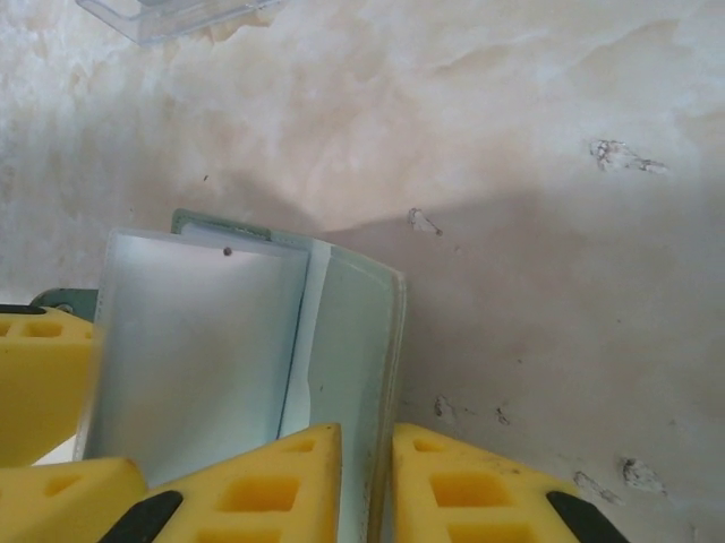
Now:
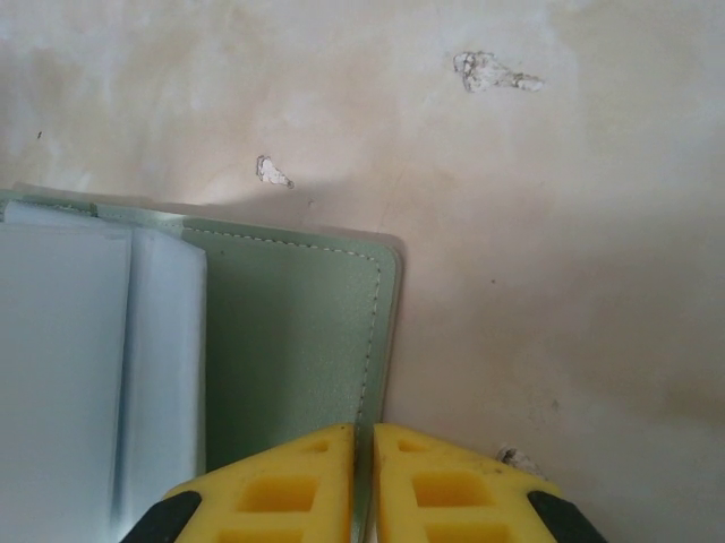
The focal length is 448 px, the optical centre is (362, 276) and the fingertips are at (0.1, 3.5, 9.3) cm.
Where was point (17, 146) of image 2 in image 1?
[183, 185]
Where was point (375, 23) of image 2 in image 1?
[521, 112]
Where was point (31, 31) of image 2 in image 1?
[205, 96]
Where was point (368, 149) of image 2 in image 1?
[511, 210]
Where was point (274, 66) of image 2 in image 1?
[429, 138]
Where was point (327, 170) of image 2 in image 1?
[474, 224]
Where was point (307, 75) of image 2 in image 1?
[459, 148]
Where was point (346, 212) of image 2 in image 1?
[489, 258]
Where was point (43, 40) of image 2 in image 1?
[216, 103]
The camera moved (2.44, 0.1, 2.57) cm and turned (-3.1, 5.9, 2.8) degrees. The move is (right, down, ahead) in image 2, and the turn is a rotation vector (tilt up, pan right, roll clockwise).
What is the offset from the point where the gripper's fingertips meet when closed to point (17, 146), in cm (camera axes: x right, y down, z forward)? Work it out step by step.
Same point in image 1: (183, 185)
Lens distortion: small
With the camera's turn undone = (183, 185) rotated by (3.1, -5.9, -2.8) degrees = (119, 165)
Parallax in x = 119 - 17 = 102 px
Pixels from centre = 119 - 362 = -243 px
Depth = (focal length * move right - pixels from centre * move ahead) / parallax = (448 * 2.44 - (-243) * 2.57) / 102 = (1093.12 - (-624.51)) / 102 = 1717.63 / 102 = 16.8 cm
Right of the camera: about -13.1 cm
Down from the camera: about -5.0 cm
From the fingertips = (right, down, depth) - fingertips = (-13.1, -5.0, 16.8) - (0.1, 3.5, 9.3) = (-13.2, -8.5, 7.5) cm
Would the fingertips close on that exact spot? no
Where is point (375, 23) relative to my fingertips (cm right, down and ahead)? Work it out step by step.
Same point in image 1: (521, 112)
Lens distortion: small
With the camera's turn undone = (521, 112) rotated by (3.1, -5.9, -2.8) degrees = (465, 83)
Parallax in x = 465 - 375 = 90 px
Pixels from centre = 465 - 362 = 103 px
Depth = (focal length * move right - pixels from centre * move ahead) / parallax = (448 * 2.44 - 103 * 2.57) / 90 = (1093.12 - 264.71) / 90 = 828.41 / 90 = 9.2 cm
Right of the camera = (x - centre x) * depth / focal length = (375 - 362) * 9.2 / 448 = 0.3 cm
Down from the camera = (y - centre y) * depth / focal length = (23 - 276) * 9.2 / 448 = -5.2 cm
From the fingertips = (right, down, depth) - fingertips = (0.3, -5.2, 9.2) - (0.1, 3.5, 9.3) = (0.2, -8.7, -0.1) cm
Would the fingertips close on that exact spot? no
